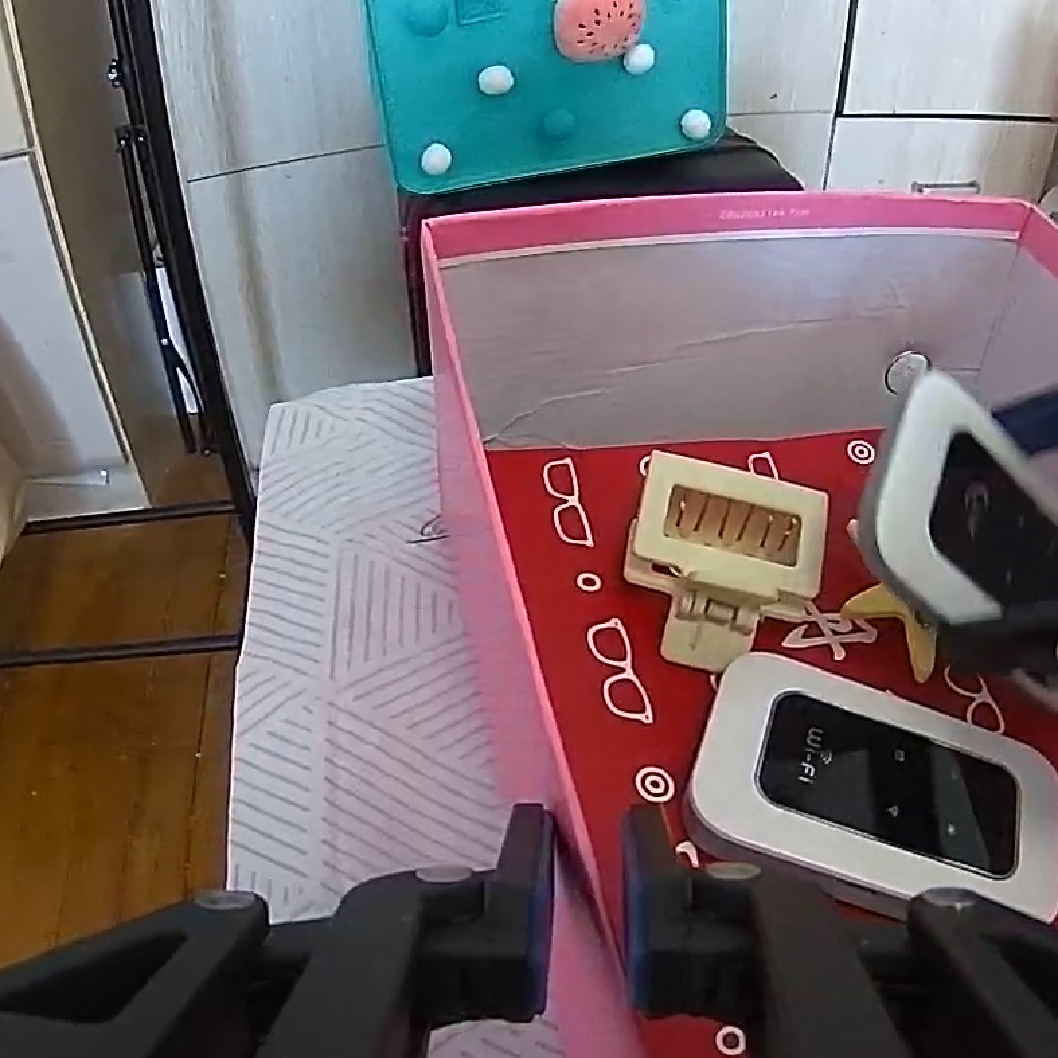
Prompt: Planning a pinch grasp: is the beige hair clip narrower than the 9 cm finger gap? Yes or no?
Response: yes

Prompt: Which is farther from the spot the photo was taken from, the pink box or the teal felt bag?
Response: teal felt bag

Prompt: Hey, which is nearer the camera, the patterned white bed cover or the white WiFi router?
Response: white WiFi router

